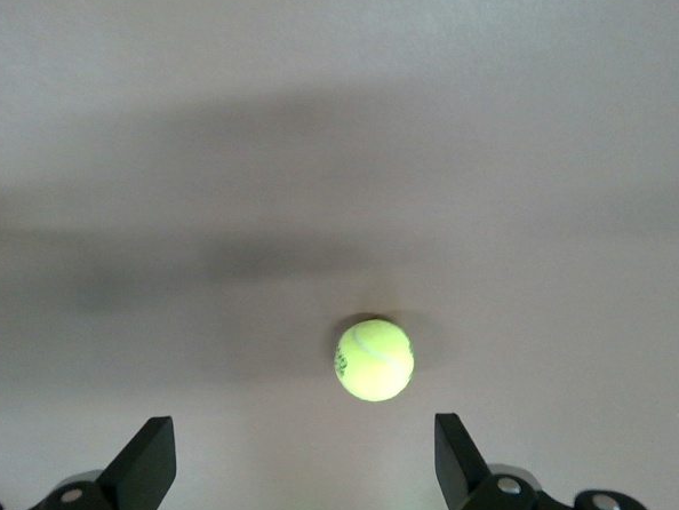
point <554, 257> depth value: 359 mm.
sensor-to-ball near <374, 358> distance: 349 mm.
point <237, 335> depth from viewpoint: 411 mm.
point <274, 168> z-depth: 344 mm.
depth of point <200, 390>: 442 mm.
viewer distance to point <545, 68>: 303 mm.
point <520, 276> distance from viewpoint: 368 mm.
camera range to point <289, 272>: 381 mm.
